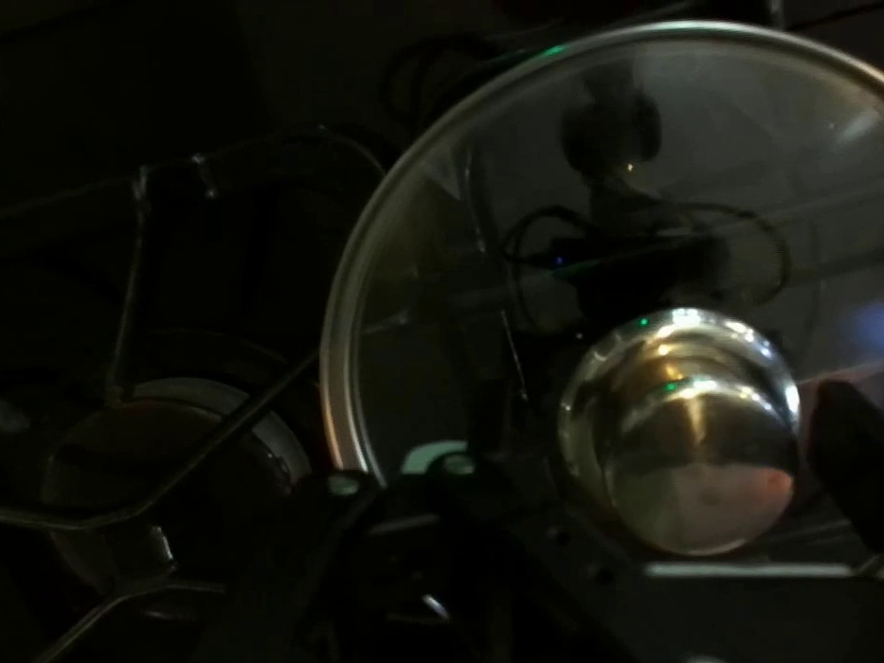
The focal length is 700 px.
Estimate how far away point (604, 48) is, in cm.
16.8
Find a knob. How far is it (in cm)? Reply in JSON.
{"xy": [696, 464], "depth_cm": 15.2}
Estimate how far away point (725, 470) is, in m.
0.152
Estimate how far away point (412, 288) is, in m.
0.199
